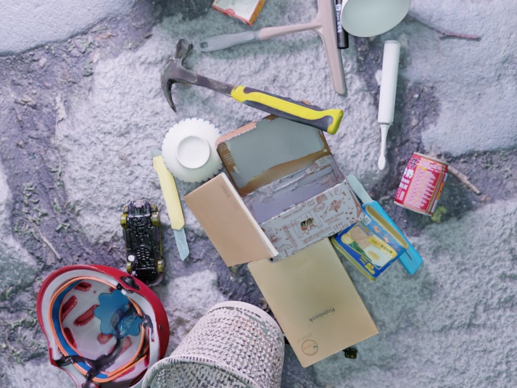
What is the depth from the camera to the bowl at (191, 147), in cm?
115.8
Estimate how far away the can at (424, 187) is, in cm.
111.5
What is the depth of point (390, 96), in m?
1.123
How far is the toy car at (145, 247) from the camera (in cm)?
119.3
